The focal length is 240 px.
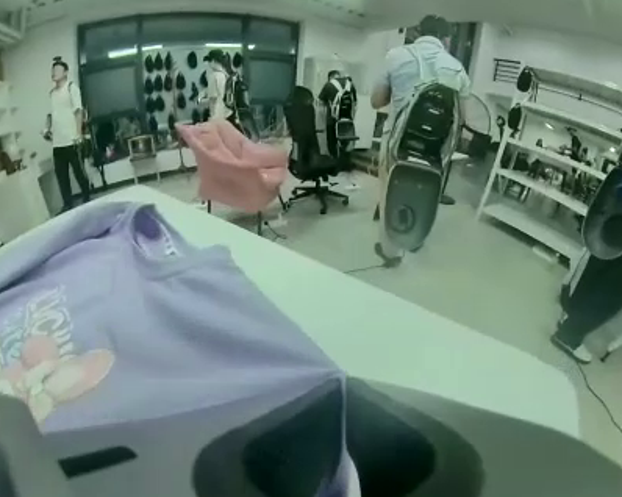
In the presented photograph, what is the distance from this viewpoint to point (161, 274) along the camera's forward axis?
0.18 meters

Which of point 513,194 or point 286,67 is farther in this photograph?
point 286,67

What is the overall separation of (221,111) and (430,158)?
11.127 feet

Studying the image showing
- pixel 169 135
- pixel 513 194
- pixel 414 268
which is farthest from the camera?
pixel 169 135

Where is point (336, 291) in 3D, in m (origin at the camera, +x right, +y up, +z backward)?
(0.024, -0.041, -0.220)

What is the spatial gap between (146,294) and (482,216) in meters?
3.27

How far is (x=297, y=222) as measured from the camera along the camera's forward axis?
2.10 meters

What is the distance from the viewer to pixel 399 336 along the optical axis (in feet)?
0.57

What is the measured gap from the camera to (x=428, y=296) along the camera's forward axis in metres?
1.33

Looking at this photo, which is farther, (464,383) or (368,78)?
(368,78)

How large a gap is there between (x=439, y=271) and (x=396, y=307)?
5.231ft

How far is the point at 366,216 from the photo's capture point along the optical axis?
226.2 cm

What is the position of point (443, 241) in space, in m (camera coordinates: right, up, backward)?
(1.178, 0.076, -1.906)

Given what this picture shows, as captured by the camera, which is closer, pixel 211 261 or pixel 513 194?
pixel 211 261

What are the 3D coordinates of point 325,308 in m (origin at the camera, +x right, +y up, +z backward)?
(0.012, -0.052, -0.200)

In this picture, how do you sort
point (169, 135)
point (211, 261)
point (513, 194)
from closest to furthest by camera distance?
point (211, 261)
point (513, 194)
point (169, 135)

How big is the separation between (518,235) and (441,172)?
6.630ft

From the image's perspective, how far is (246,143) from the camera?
6.572 feet

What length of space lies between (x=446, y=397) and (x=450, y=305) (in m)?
1.39

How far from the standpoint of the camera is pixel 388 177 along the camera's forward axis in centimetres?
111.0

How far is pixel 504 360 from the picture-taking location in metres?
0.14

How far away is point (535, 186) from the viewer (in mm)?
1730

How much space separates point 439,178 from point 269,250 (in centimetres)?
111.8
